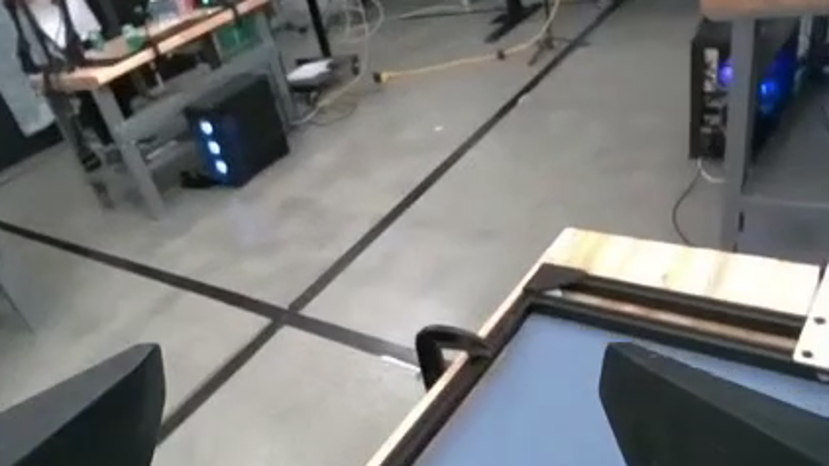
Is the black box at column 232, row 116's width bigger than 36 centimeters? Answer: Yes
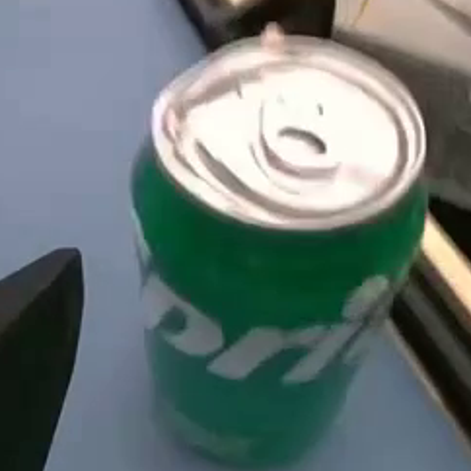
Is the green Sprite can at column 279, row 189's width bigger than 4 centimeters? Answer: Yes
